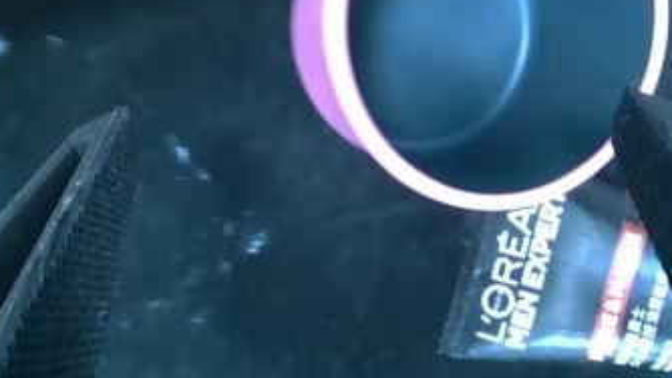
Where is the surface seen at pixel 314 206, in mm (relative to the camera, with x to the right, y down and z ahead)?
(-7, 5, 200)

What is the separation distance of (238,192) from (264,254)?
21 mm

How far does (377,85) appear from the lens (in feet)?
0.648

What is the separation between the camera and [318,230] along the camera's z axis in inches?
7.98

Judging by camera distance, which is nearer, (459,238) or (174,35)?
(174,35)

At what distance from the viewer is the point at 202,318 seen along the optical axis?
198 mm

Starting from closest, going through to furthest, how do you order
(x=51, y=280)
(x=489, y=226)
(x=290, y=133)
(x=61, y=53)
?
(x=51, y=280), (x=61, y=53), (x=290, y=133), (x=489, y=226)

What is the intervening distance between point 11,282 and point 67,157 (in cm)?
2.5

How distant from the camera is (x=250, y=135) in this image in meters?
0.190

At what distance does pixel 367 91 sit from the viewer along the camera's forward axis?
19.7 centimetres

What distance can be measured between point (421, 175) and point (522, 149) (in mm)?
49

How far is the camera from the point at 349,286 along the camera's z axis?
0.210 metres

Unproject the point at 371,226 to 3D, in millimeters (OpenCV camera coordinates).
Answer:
(11, 11, 207)

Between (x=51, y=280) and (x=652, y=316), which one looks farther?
(x=652, y=316)

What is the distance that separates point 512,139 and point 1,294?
0.150m

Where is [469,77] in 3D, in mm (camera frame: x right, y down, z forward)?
(43, -36, 206)

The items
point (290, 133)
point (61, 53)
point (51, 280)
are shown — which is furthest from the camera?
point (290, 133)

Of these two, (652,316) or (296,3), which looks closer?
(296,3)

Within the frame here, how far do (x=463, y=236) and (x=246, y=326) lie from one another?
0.250 ft

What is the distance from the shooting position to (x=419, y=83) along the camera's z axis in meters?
0.201

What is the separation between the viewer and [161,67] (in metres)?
0.178

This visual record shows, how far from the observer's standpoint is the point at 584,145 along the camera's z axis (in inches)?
6.59

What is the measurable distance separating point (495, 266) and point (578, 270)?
26mm
